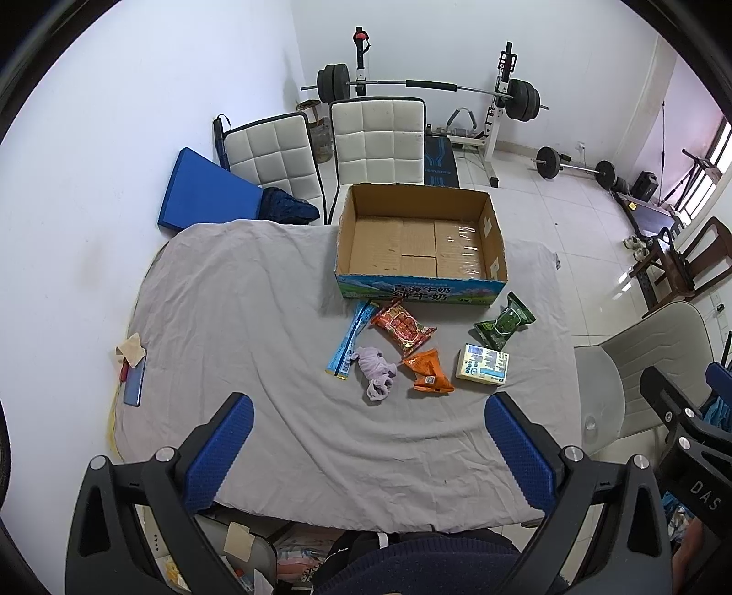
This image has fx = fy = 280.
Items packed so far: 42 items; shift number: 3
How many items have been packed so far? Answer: So far, 42 items have been packed.
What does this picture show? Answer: It shows two gripper arms over a cloth-covered table with an open cardboard box and several colourful packets, in a room with gym equipment.
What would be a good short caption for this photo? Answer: Open box and snacks on a cloth-covered table
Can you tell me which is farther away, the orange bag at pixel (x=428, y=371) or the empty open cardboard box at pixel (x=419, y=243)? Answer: In this photo, of the orange bag at pixel (x=428, y=371) and the empty open cardboard box at pixel (x=419, y=243), the more distant one is the empty open cardboard box.
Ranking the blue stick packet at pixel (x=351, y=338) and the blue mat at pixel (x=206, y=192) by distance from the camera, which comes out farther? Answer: In terms of distance to the camera, between the blue stick packet at pixel (x=351, y=338) and the blue mat at pixel (x=206, y=192) the larger belongs to the blue mat.
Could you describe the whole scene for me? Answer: A table covered with a grey cloth holds an open cardboard box and a small group of packaged items, with two dark gripper arms with blue pads reaching in from the bottom. Behind the table are white padded chairs, and a barbell on a rack stands against the white wall. More weights and a wooden chair are on the tiled floor to the right.
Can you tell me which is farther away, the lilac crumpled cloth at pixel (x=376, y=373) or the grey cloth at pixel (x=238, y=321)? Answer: In this photo, of the lilac crumpled cloth at pixel (x=376, y=373) and the grey cloth at pixel (x=238, y=321), the more distant one is the grey cloth.
